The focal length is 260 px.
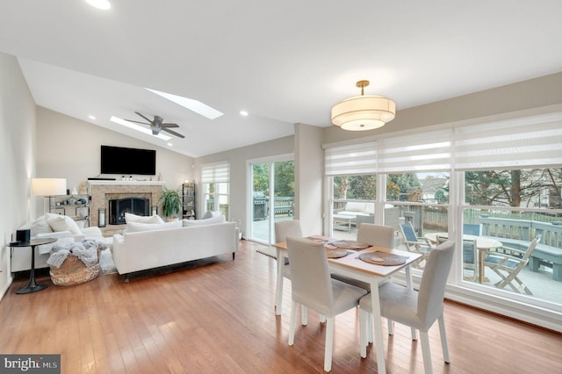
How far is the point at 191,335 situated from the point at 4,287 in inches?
111

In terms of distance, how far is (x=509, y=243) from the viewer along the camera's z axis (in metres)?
2.88

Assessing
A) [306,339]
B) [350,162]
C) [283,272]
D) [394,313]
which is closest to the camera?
[394,313]

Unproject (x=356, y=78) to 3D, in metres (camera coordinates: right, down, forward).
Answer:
(0.78, -1.13, 2.66)

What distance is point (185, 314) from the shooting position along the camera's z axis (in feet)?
9.11

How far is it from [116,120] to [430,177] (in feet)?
24.1

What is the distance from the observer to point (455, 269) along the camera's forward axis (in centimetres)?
314

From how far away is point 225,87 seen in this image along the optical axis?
120 inches

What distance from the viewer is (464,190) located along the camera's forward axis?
3115mm

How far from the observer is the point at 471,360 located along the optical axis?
2.07m

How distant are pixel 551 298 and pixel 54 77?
790 centimetres

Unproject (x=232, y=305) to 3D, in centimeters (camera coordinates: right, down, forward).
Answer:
(-57, 139, 301)

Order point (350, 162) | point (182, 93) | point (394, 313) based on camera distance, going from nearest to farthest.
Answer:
point (394, 313) < point (182, 93) < point (350, 162)

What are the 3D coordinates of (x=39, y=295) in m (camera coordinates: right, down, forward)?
(-3.03, 1.36, 3.22)

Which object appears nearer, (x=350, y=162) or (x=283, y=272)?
(x=283, y=272)

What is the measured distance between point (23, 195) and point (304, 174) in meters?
5.12

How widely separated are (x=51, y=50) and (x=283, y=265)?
3.03 m

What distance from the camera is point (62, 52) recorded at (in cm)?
237

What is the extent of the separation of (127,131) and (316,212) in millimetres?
6270

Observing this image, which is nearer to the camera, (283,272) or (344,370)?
(344,370)

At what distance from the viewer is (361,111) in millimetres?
2139

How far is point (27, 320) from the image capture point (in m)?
2.61

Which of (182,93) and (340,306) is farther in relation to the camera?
(182,93)
